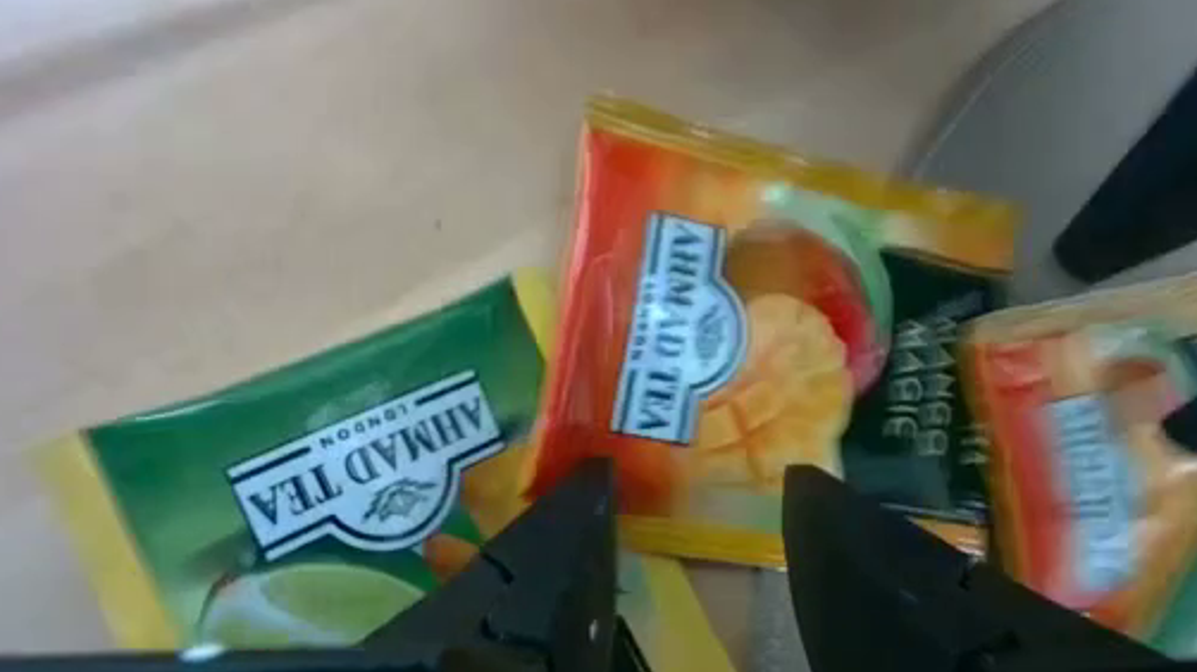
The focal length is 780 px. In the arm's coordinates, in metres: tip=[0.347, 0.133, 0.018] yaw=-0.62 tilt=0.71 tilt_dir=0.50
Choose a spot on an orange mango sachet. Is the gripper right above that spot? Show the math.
Orange mango sachet: at (764, 353)
Going straight down, the gripper lands at: (702, 495)
Offset right in the picture ≈ 0.009 m
Offset up in the picture ≈ 0.021 m
Picture right, in the arm's axes = (cos(yaw), sin(yaw)) = (cos(-0.62), sin(-0.62)) = (0.814, -0.581)
Picture up, in the arm's axes = (-sin(yaw), cos(yaw)) = (0.581, 0.814)
Move = offset right · picture right + offset up · picture up = 0.009 · (0.814, -0.581) + 0.021 · (0.581, 0.814) = (0.020, 0.012) m
New position = tip + move = (0.347, 0.133) + (0.020, 0.012) = (0.367, 0.145) m
Distance to move = √(0.020² + 0.012²) = 0.023 m
Lined up (within 0.02 m)? 0.023 ≥ 0.02, so no
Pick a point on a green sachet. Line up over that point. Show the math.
Green sachet: at (323, 484)
Going straight down, the gripper lands at: (702, 495)
Offset right in the picture ≈ -0.051 m
Offset up in the picture ≈ -0.001 m
Picture right, in the arm's axes = (cos(yaw), sin(yaw)) = (cos(-0.62), sin(-0.62)) = (0.814, -0.581)
Picture up, in the arm's axes = (-sin(yaw), cos(yaw)) = (0.581, 0.814)
Move = offset right · picture right + offset up · picture up = -0.051 · (0.814, -0.581) + (-0.001) · (0.581, 0.814) = (-0.042, 0.029) m
New position = tip + move = (0.347, 0.133) + (-0.042, 0.029) = (0.305, 0.162) m
Distance to move = √((-0.042)² + 0.029²) = 0.051 m
Lined up before the move (within 0.02 m)? 0.051 ≥ 0.02, so no
